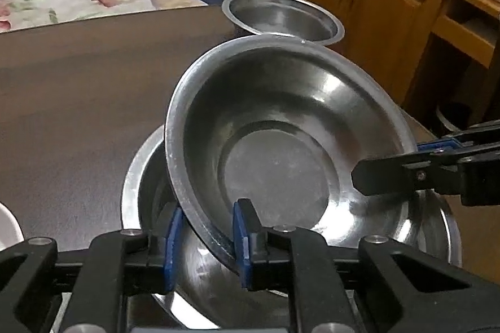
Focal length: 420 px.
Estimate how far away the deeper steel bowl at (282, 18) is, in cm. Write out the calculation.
Real size ≈ 13.3 cm
Edges: (221, 6), (343, 26)
Size in pixels = √((343 − 221)² + (26 − 6)²) = 124 px
Depth = focal length × real size / size in pixels = 420 × 13.3 / 124 = 45.0 cm
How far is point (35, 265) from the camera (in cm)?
8.4
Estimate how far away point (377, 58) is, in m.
1.451
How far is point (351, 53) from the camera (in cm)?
156.6
